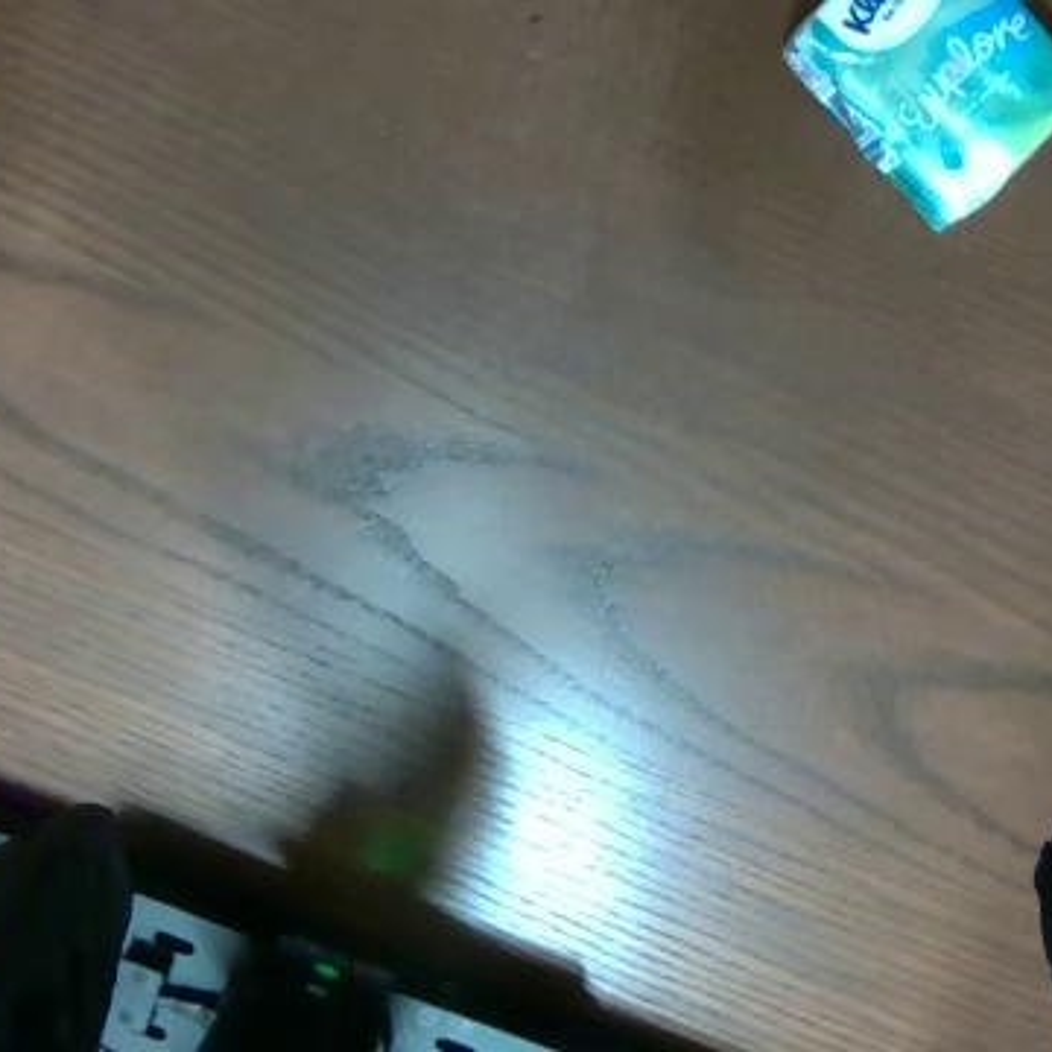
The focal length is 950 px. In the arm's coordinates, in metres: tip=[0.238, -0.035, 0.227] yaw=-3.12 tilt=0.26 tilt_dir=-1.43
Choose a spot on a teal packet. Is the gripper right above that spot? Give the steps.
Teal packet: at (948, 83)
Where the gripper would land: (591, 487)
Gap right in the picture ≈ 0.101 m
Gap up in the picture ≈ 0.124 m
Picture right, in the arm's axes = (cos(yaw), sin(yaw)) = (cos(-3.12), sin(-3.12)) = (-1.000, -0.022)
Picture up, in the arm's axes = (-sin(yaw), cos(yaw)) = (0.022, -1.000)
Move = gap right × picture right + gap up × picture up = 0.101 × (-1.000, -0.022) + 0.124 × (0.022, -1.000) = (-0.098, -0.126) m
New position = tip + move = (0.238, -0.035) + (-0.098, -0.126) = (0.140, -0.161) m
Length of the move = √((-0.098)² + (-0.126)²) = 0.160 m
Lined up (within 0.02 m)? 0.160 ≥ 0.02, so no
